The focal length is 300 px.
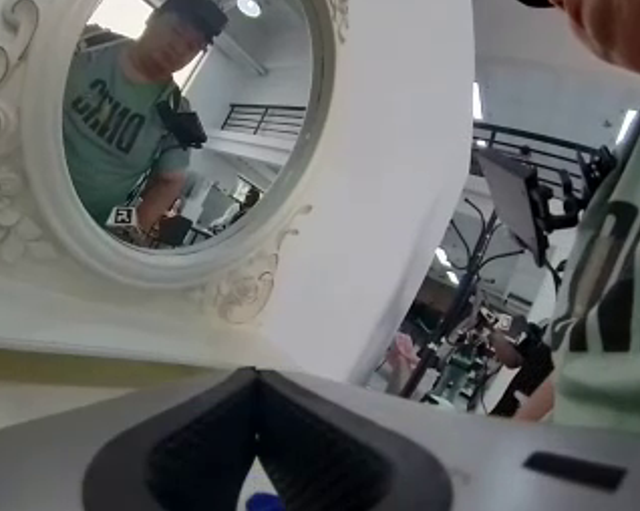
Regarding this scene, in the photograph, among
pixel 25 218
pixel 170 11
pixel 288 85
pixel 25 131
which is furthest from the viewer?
pixel 288 85

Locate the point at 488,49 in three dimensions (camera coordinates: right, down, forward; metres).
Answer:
(2.983, -3.318, 4.279)

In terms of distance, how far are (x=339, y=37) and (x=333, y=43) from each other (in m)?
0.019

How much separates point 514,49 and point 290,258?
5.722 metres

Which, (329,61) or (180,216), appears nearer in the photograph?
(180,216)

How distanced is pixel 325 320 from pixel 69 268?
781mm

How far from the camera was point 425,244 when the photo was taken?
1680 millimetres

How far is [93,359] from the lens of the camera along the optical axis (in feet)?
1.249

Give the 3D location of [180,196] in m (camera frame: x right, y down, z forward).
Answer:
(-0.234, -0.099, 0.465)

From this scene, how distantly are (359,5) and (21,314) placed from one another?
2.731 ft

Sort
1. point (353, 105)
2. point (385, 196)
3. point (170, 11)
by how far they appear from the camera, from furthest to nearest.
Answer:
point (385, 196)
point (353, 105)
point (170, 11)

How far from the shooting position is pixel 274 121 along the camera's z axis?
1.854 feet

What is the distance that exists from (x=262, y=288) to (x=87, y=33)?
0.563 metres

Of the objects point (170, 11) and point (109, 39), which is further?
point (170, 11)

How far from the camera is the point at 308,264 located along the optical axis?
30.50 inches

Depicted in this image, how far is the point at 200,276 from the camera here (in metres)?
0.508

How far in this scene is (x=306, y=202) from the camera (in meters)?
0.654

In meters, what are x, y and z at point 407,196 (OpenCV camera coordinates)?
(0.342, -0.224, 1.168)

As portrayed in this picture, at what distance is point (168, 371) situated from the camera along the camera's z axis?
490mm

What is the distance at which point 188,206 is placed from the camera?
1.586 ft

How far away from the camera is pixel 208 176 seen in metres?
0.495

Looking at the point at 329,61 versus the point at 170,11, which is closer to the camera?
the point at 170,11

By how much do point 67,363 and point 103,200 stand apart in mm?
249
